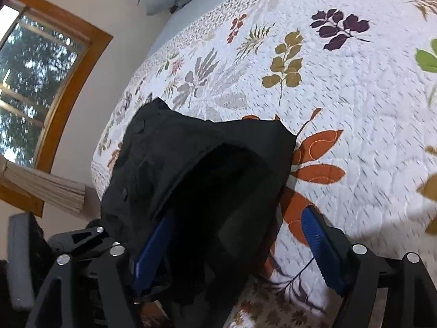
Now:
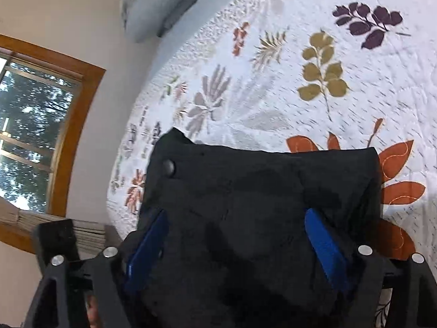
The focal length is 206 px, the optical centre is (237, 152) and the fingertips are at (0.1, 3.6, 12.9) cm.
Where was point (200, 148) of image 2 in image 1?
[169, 113]
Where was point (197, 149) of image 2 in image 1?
[167, 113]
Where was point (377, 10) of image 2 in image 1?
[349, 18]
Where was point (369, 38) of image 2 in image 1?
[333, 41]
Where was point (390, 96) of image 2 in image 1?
[334, 91]
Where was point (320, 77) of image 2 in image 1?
[282, 69]
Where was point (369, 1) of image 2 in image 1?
[347, 9]
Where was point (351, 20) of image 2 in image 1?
[324, 24]
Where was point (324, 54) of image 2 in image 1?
[291, 51]
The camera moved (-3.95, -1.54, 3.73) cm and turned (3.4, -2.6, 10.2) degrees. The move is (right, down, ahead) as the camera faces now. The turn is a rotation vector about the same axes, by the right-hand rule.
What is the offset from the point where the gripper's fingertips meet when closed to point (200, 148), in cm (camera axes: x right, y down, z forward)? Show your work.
In image 1: (169, 113)
Lens distortion: too large to triangulate
Depth ≈ 19.0 cm
Right of the camera = (x - centre x) × depth / focal length = (200 - 237) × 19.0 / 206 = -3.4 cm
Down from the camera = (y - centre y) × depth / focal length = (148 - 152) × 19.0 / 206 = -0.4 cm
From the fingertips = (right, down, depth) - fingertips = (-3.4, -0.4, 19.0) - (0.1, 3.6, 12.9) = (-3.5, -4.0, 6.1) cm
Between the fingers? no
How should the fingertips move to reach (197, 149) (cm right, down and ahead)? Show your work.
In image 1: (167, 113)
Lens distortion: too large to triangulate
Depth ≈ 19.1 cm
Right of the camera = (x - centre x) × depth / focal length = (197 - 237) × 19.1 / 206 = -3.7 cm
Down from the camera = (y - centre y) × depth / focal length = (149 - 152) × 19.1 / 206 = -0.3 cm
From the fingertips = (right, down, depth) - fingertips = (-3.7, -0.3, 19.1) - (0.1, 3.6, 12.9) = (-3.8, -3.9, 6.2) cm
Between the fingers? no
